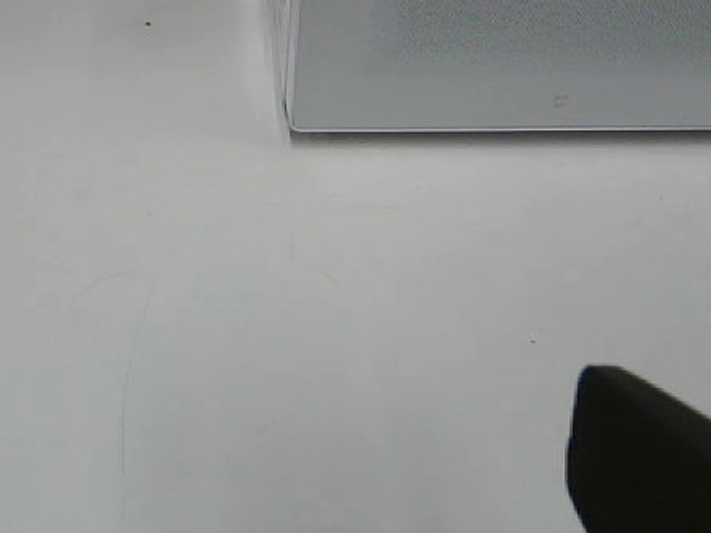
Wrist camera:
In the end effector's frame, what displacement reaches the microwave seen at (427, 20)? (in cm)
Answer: 10.1 centimeters to the right, 3.7 centimeters up, 38.6 centimeters forward
